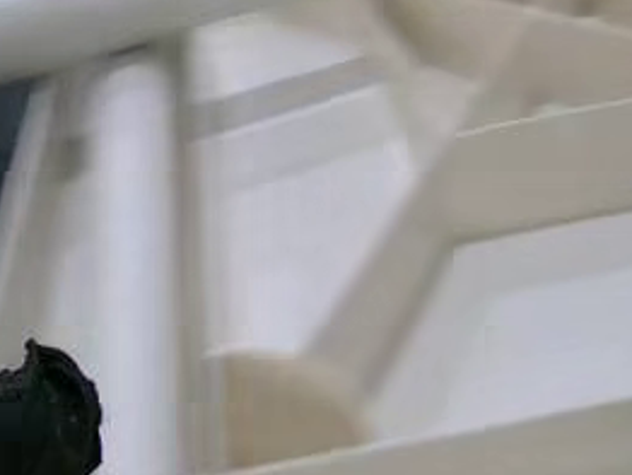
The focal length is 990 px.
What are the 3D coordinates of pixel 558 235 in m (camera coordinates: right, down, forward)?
(0.060, 0.000, 0.245)

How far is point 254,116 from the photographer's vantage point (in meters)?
0.305

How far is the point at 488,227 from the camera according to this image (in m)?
0.252

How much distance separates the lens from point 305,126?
295 millimetres

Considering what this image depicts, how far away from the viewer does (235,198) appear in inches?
10.43

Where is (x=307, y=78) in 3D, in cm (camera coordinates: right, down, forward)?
(-0.2, -5.0, 31.8)

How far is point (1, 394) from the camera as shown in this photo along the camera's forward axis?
85 millimetres

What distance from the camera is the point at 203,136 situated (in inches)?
11.83

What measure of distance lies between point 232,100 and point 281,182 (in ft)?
0.185

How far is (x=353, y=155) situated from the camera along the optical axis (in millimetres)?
274

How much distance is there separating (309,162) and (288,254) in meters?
0.050

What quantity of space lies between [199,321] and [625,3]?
22.4 cm

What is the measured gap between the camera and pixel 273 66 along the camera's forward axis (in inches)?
12.85

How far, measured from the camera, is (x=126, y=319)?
8.11 inches

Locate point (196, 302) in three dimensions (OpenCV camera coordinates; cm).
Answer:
(-2.6, 1.5, 21.9)
